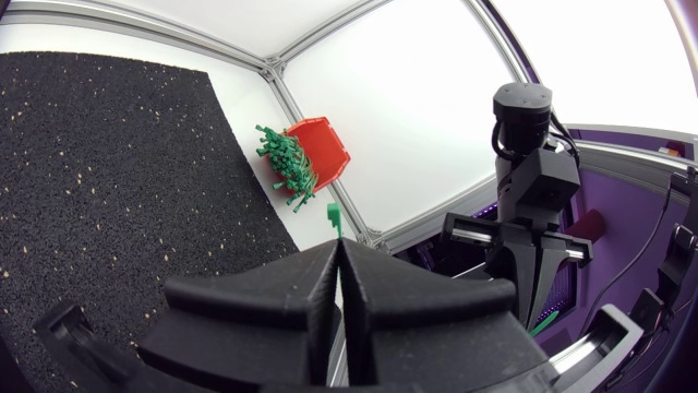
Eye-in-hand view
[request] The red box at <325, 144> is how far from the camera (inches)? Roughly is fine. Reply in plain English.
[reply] The depth of the red box at <325, 144> is 28 inches.
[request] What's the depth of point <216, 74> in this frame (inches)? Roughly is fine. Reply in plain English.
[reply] The range from the camera to point <216, 74> is 20 inches.
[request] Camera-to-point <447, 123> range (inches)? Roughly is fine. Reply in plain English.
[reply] The picture puts point <447, 123> at a depth of 28 inches.
